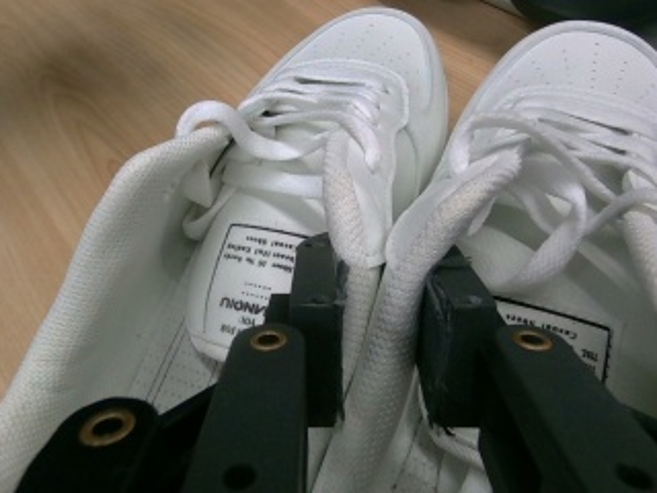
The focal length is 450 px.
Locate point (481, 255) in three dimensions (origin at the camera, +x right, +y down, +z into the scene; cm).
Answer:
(4.6, 0.3, 13.3)

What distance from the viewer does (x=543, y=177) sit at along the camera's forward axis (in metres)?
0.127

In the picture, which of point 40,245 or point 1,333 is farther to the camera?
point 40,245

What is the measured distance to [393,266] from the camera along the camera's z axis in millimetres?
98

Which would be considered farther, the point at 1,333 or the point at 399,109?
the point at 1,333

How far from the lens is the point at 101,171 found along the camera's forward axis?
27.5 cm

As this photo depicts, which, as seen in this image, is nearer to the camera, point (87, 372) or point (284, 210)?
point (87, 372)

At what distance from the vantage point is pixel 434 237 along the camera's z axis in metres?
0.093

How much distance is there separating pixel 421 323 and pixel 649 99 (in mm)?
136

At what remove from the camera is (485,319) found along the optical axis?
0.076m

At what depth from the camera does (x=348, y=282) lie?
3.84 inches

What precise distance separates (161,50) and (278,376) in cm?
32.4

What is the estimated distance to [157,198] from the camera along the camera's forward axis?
0.119 meters

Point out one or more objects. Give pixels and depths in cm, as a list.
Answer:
- white sneakers [477, 194]: 10.1 cm

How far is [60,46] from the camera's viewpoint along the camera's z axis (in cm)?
34.6

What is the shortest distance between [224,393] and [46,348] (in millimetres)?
58

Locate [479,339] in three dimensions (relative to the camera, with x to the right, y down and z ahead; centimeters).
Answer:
(2.6, 1.6, 7.6)
